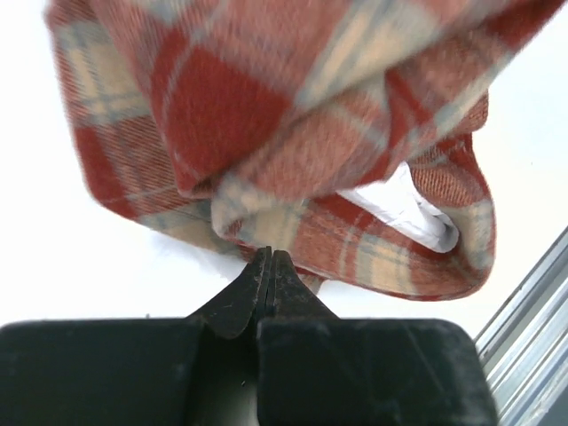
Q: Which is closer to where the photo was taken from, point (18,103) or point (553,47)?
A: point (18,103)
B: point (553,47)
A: A
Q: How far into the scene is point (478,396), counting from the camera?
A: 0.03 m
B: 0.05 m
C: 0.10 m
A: A
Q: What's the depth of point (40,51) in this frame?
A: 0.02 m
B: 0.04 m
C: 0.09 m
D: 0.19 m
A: D
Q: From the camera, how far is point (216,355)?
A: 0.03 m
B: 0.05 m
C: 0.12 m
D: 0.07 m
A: B
